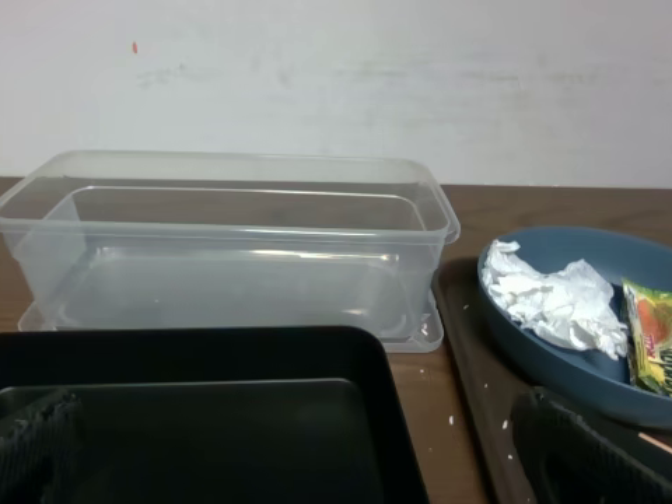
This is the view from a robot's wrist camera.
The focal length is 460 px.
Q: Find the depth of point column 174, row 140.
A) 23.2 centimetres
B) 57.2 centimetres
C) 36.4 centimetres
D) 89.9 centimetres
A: B
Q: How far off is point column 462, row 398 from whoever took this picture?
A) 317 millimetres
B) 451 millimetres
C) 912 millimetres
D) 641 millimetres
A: A
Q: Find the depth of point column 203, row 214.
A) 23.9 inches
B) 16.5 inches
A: B
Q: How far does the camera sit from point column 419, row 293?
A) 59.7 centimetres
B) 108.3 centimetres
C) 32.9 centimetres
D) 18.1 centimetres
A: C
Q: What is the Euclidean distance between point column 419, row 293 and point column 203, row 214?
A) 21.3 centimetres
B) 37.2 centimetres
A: A
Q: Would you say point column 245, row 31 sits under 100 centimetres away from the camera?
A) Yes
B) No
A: A
